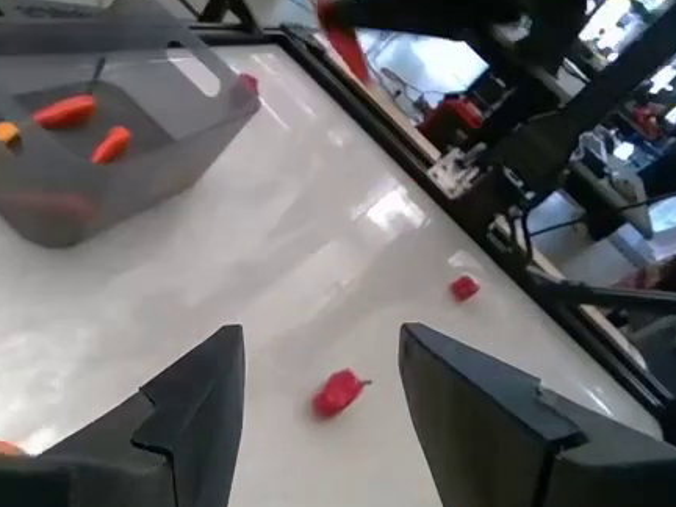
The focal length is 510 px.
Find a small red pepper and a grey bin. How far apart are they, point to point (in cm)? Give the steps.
Small red pepper: pixel (341, 387), depth: about 33.6 cm
Grey bin: pixel (19, 79), depth: about 36.6 cm
Difference across the image: about 31.6 cm
Depth difference = 36.6 - 33.6 = 3.0 cm
Total distance = sqrt(difference across the image^2 + depth difference^2) = sqrt(31.6^2 + 3.0^2) = 31.7 cm
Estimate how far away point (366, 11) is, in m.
0.271
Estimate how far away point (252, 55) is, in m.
0.643
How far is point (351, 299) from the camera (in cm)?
43.9
